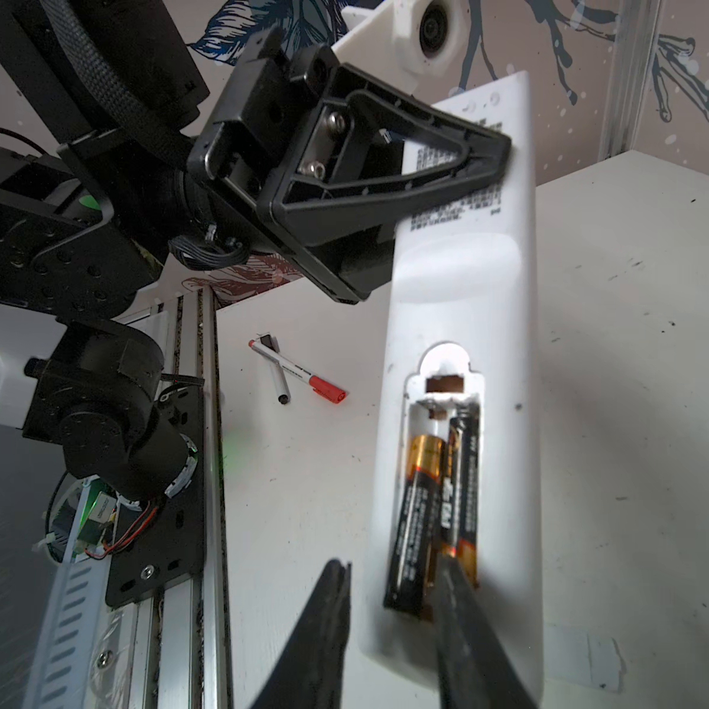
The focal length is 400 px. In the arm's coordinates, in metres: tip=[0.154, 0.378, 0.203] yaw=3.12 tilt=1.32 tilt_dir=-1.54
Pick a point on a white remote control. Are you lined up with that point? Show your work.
White remote control: pixel (464, 295)
Spot straight below the gripper: (395, 594)
Offset right in the picture ≈ 0.030 m
Offset up in the picture ≈ 0.066 m
Picture right, in the arm's axes = (cos(yaw), sin(yaw)) = (cos(3.12), sin(3.12)) = (-1.000, 0.022)
Picture up, in the arm's axes = (-sin(yaw), cos(yaw)) = (-0.022, -1.000)
Move = offset right × picture right + offset up × picture up = 0.030 × (-1.000, 0.022) + 0.066 × (-0.022, -1.000) = (-0.031, -0.065) m
New position = tip + move = (0.154, 0.378) + (-0.031, -0.065) = (0.123, 0.313) m
Distance to move = √((-0.031)² + (-0.065)²) = 0.072 m
Lined up (within 0.02 m)? 0.072 ≥ 0.02, so no
